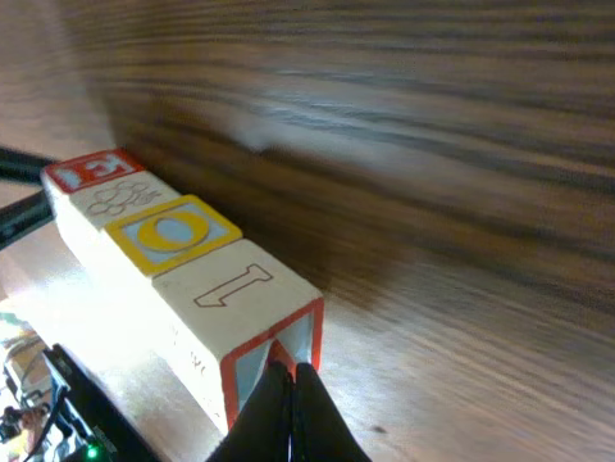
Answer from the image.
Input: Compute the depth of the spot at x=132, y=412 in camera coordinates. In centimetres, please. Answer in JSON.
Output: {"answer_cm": 36.5}
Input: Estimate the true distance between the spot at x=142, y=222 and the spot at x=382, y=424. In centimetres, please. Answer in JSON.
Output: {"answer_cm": 9.0}
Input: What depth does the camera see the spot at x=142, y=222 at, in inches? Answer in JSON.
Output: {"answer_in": 4.6}
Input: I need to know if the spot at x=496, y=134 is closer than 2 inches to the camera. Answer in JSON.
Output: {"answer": false}
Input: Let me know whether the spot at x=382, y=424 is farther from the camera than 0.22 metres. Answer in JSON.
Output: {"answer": false}
